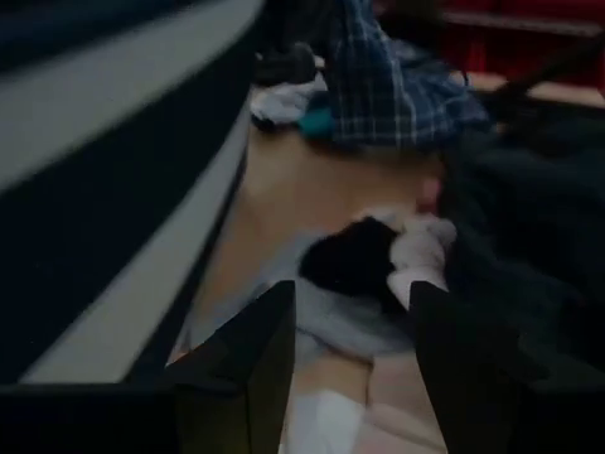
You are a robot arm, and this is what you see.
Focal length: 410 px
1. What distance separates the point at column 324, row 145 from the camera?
55.1 cm
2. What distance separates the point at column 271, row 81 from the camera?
67.2 cm
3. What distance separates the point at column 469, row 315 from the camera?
8.2 cm
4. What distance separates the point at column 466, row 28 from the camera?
171.8 cm
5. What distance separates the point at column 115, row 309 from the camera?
18.6 cm
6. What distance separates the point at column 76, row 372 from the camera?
17.2 cm
